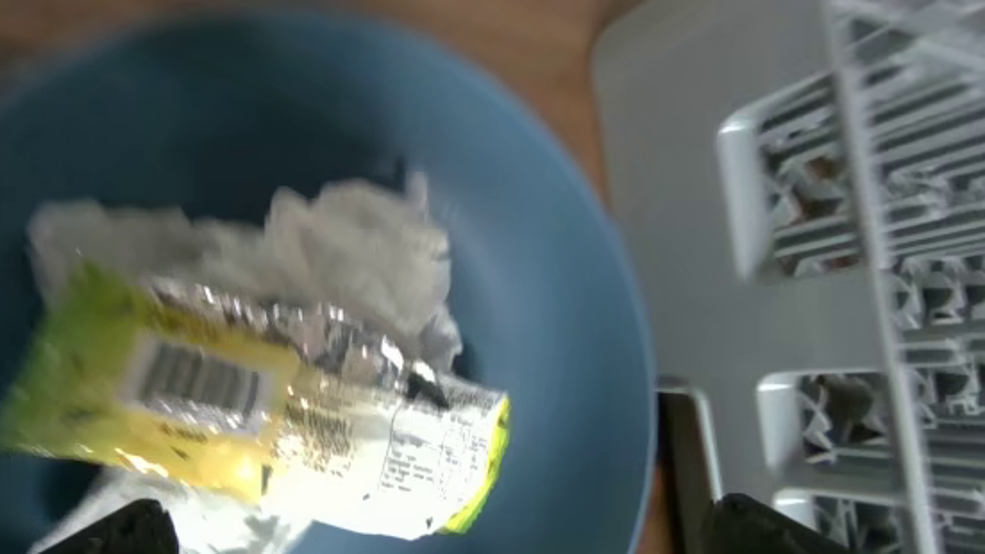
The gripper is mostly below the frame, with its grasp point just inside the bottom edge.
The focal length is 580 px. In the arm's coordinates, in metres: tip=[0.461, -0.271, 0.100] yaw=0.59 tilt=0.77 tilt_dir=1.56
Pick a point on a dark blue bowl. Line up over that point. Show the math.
Dark blue bowl: pixel (583, 411)
Spot straight below the gripper: (317, 486)
Offset right in the image ≈ 0.090 m
Offset up in the image ≈ 0.019 m
Image right, in the arm's axes = (cos(yaw), sin(yaw)) = (cos(0.59), sin(0.59)) = (0.831, 0.556)
Image up, in the arm's axes = (-sin(yaw), cos(yaw)) = (-0.556, 0.831)
Move = offset right × image right + offset up × image up = 0.090 × (0.831, 0.556) + 0.019 × (-0.556, 0.831) = (0.064, 0.066) m
New position = tip + move = (0.461, -0.271) + (0.064, 0.066) = (0.525, -0.205) m
Length of the move = √(0.064² + 0.066²) = 0.092 m
Lined up before the move (within 0.02 m)? 0.092 ≥ 0.02, so no
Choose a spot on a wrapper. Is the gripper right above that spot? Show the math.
Wrapper: pixel (272, 420)
Spot straight below the gripper: (317, 486)
Offset right in the image ≈ -0.013 m
Offset up in the image ≈ 0.017 m
Image right, in the arm's axes = (cos(yaw), sin(yaw)) = (cos(0.59), sin(0.59)) = (0.831, 0.556)
Image up, in the arm's axes = (-sin(yaw), cos(yaw)) = (-0.556, 0.831)
Move = offset right × image right + offset up × image up = -0.013 × (0.831, 0.556) + 0.017 × (-0.556, 0.831) = (-0.020, 0.007) m
New position = tip + move = (0.461, -0.271) + (-0.020, 0.007) = (0.441, -0.264) m
Length of the move = √((-0.020)² + 0.007²) = 0.021 m
Lined up (within 0.02 m)? 0.021 ≥ 0.02, so no
